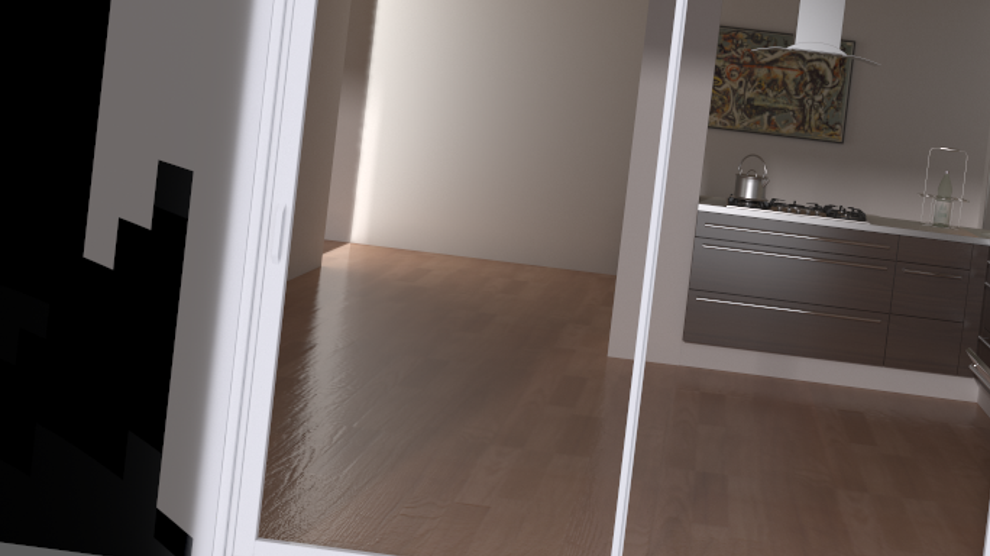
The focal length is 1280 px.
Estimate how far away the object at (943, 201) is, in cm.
731.7
